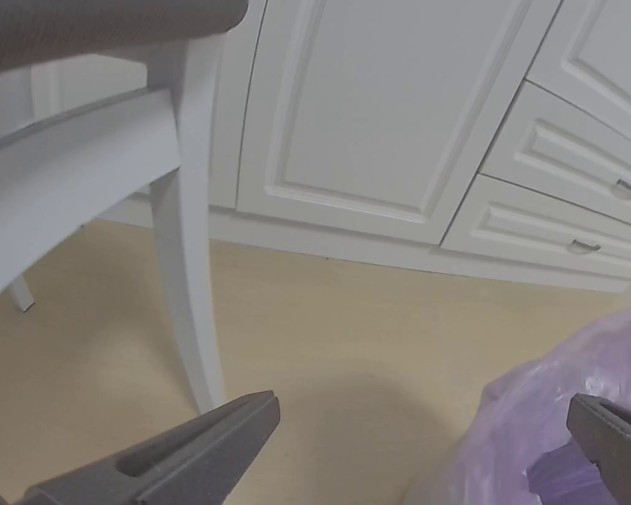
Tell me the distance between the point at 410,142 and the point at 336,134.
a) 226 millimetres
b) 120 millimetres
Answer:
b
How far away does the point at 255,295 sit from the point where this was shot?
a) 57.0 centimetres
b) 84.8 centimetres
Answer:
a
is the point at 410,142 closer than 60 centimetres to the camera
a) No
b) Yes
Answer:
b
